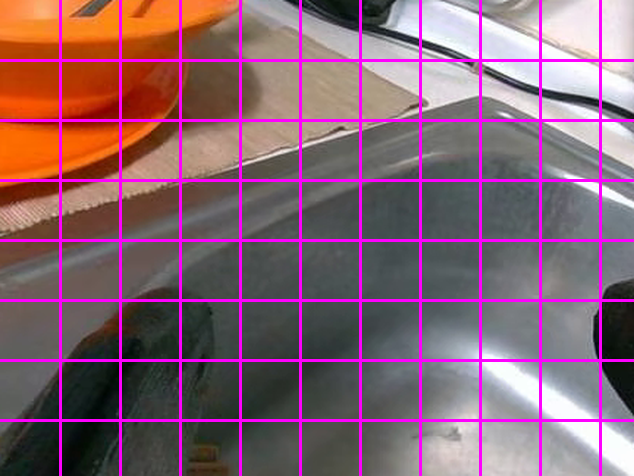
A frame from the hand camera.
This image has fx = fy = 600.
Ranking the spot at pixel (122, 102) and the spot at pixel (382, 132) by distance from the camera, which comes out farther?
The spot at pixel (382, 132).
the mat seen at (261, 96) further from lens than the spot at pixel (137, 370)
Yes.
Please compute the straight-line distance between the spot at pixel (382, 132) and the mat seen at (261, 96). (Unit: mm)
77 mm.
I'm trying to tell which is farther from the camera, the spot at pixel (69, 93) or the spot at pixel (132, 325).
The spot at pixel (69, 93).
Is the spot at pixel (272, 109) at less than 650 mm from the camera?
Yes.
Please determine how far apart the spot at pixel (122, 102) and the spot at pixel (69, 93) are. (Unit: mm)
47 mm.
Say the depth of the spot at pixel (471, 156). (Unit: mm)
374 mm.
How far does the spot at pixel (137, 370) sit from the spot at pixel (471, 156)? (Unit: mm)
332 mm.
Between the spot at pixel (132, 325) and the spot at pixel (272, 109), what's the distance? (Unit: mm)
287 mm.
